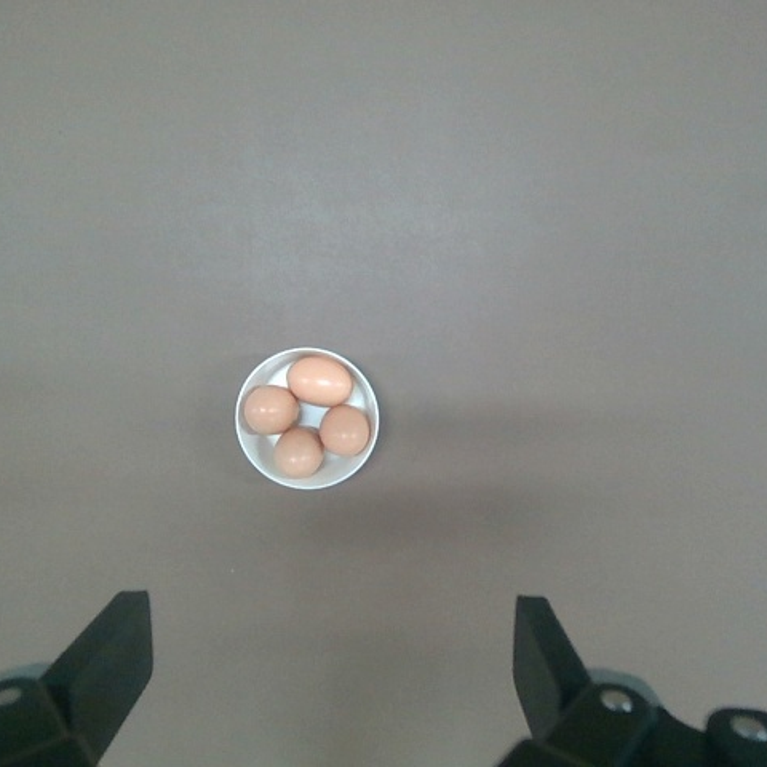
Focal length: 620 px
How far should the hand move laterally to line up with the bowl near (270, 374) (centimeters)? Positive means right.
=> -8.0
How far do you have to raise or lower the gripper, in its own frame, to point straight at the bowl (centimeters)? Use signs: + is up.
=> 2.6
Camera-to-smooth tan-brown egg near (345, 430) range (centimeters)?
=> 51.1
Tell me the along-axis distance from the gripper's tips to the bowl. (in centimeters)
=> 38.1
